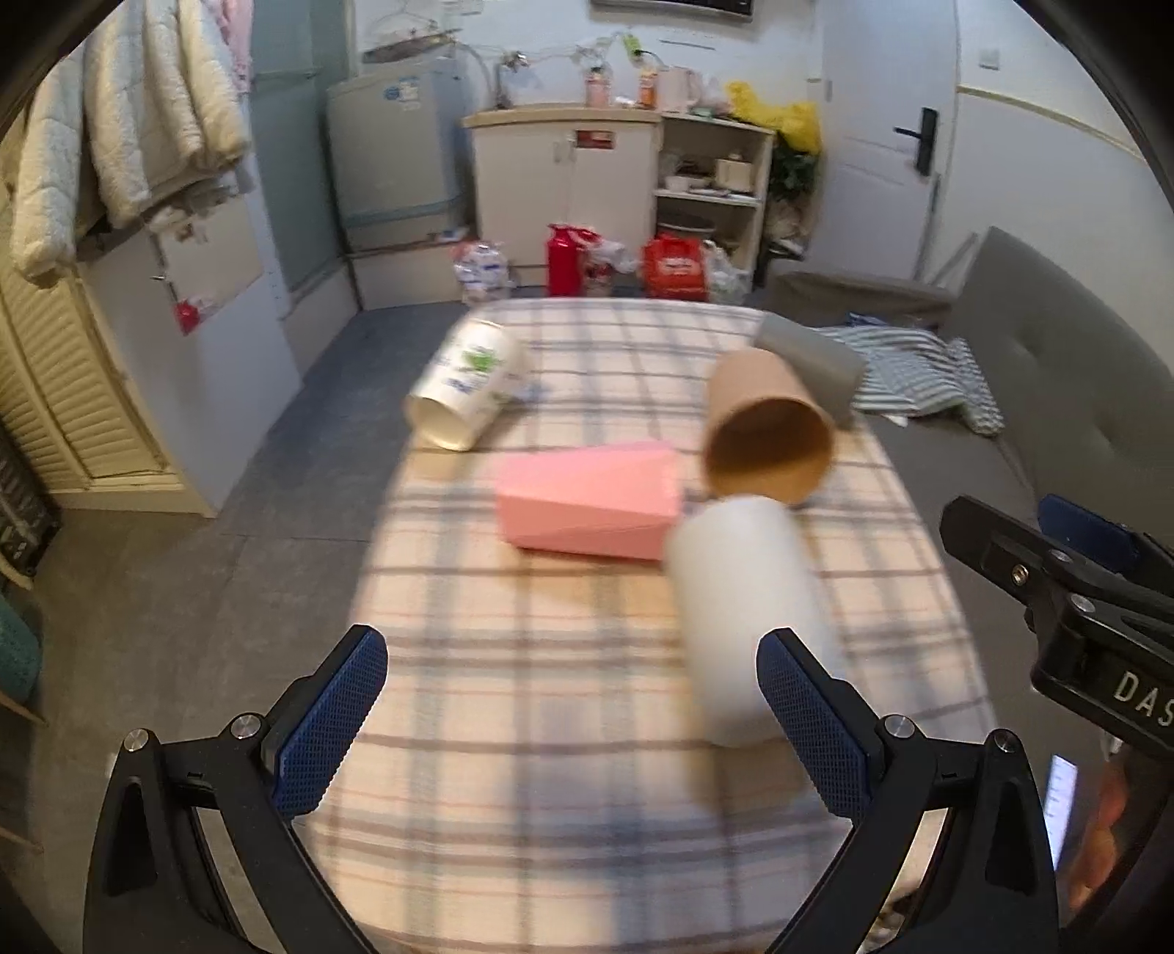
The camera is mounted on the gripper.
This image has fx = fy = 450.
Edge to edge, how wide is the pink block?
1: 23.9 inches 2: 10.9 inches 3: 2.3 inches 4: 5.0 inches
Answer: 3
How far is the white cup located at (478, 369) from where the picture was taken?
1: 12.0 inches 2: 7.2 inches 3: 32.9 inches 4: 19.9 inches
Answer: 1
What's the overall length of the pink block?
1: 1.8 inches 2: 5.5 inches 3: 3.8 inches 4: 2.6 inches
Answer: 3
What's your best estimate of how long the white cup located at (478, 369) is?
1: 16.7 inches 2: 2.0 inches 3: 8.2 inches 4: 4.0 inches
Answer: 4
